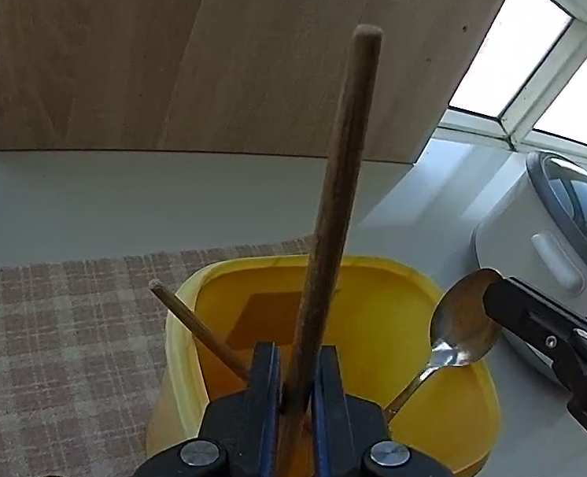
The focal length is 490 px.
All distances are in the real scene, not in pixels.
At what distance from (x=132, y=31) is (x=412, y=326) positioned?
307 millimetres

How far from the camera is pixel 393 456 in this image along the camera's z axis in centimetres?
7.7

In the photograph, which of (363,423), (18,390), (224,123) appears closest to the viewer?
(363,423)

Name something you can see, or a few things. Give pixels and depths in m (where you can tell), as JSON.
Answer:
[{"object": "spoon", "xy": [458, 325], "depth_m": 0.211}, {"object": "yellow tub", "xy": [450, 431], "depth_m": 0.220}, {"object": "chopstick", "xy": [334, 211]}]

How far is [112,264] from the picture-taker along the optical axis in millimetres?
339

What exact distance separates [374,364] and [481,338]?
7.8 cm

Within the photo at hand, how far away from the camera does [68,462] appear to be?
232 mm

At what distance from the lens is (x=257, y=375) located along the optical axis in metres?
0.104

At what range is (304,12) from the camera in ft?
1.374

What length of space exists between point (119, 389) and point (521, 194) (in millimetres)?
416

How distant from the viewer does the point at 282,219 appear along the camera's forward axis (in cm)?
46.5

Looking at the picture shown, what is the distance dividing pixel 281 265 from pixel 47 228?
0.218 meters

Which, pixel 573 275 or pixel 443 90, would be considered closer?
pixel 573 275

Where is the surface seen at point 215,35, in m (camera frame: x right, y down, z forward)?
(-0.067, -0.177, 0.394)

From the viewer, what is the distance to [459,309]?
0.211 metres

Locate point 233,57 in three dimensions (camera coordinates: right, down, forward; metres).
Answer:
(-0.055, -0.165, 0.420)

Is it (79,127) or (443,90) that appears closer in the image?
(79,127)

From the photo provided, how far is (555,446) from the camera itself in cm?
40.8
